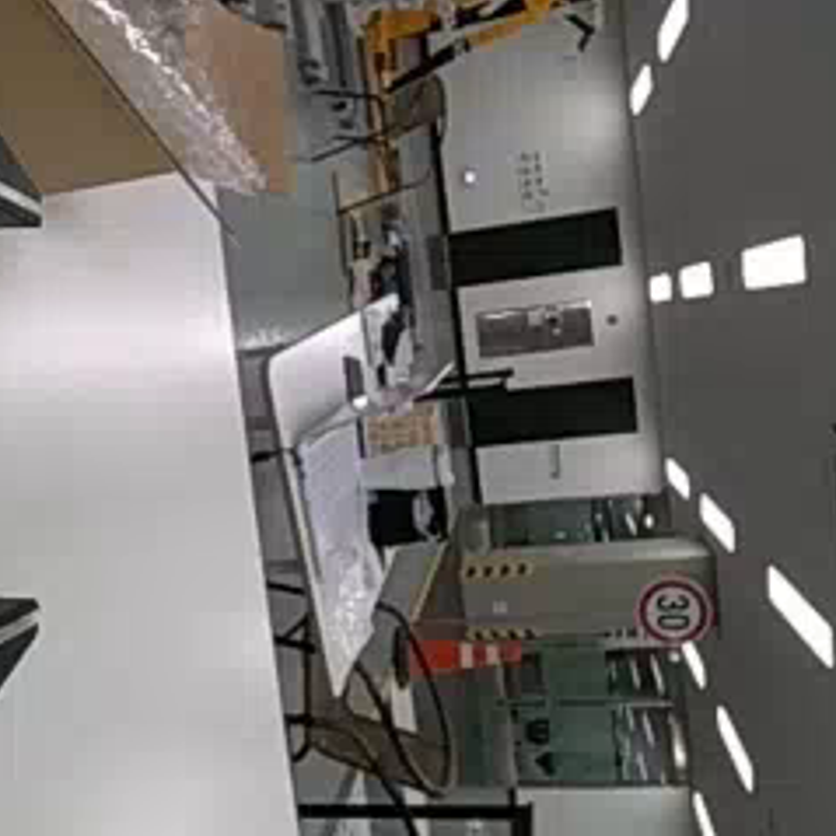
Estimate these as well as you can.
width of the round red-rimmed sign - 1.5 feet
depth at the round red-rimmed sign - 15.6 feet
